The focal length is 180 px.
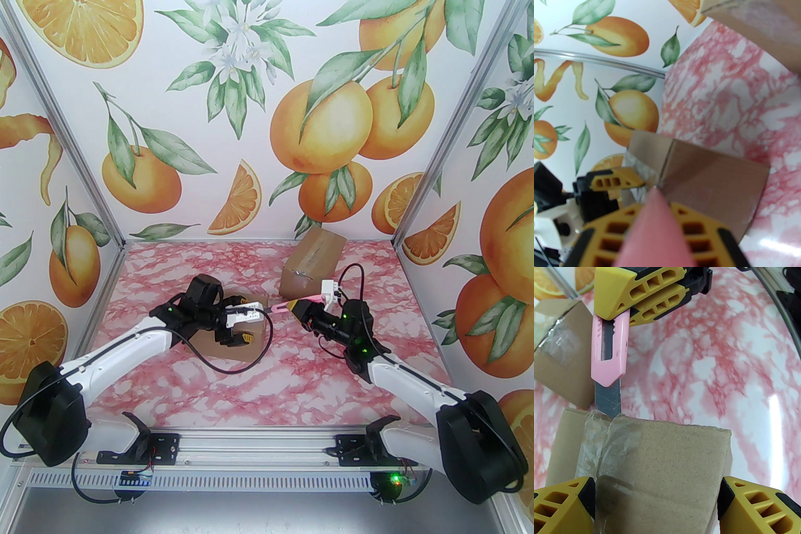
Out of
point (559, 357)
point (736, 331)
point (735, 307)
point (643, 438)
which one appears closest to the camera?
point (643, 438)

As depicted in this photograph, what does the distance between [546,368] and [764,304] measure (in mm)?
460

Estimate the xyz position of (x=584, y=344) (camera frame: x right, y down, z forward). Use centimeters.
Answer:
(-12.7, -8.8, 24.0)

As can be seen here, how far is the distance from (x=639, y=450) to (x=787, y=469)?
23.9 centimetres

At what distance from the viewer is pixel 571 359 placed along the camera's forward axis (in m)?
0.233

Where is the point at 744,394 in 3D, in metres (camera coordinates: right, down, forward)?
(0.123, -0.009, 0.260)

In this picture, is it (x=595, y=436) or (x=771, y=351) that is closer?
(x=595, y=436)

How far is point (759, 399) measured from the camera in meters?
0.251

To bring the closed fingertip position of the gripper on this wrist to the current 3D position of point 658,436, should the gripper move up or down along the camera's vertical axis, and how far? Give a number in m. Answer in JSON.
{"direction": "up", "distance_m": 0.027}

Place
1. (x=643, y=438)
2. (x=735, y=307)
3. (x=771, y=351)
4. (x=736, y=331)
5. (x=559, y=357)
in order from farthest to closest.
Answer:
(x=735, y=307) → (x=736, y=331) → (x=771, y=351) → (x=559, y=357) → (x=643, y=438)

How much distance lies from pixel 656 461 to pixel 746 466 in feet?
0.626

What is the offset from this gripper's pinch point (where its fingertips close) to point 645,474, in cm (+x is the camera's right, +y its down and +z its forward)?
(0.0, -0.7, -0.5)

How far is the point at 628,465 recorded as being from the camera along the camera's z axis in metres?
0.090

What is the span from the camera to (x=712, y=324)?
326 mm

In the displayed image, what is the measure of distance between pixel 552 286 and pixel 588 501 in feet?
2.503

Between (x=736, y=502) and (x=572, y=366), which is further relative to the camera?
(x=572, y=366)

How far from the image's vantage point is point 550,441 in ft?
1.053

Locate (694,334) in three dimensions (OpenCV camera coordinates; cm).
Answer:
(5.5, -12.8, 32.6)

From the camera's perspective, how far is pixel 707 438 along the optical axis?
8.4 cm

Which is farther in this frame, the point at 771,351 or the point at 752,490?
the point at 771,351

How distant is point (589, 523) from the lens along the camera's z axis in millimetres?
70

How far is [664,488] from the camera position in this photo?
0.080 metres

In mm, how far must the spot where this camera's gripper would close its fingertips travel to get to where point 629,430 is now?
32

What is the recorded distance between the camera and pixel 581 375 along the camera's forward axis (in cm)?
26.6

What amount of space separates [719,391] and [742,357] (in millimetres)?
80

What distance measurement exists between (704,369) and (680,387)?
0.053 metres

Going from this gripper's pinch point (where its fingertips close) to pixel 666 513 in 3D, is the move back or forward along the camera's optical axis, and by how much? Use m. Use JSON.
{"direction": "back", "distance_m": 0.017}
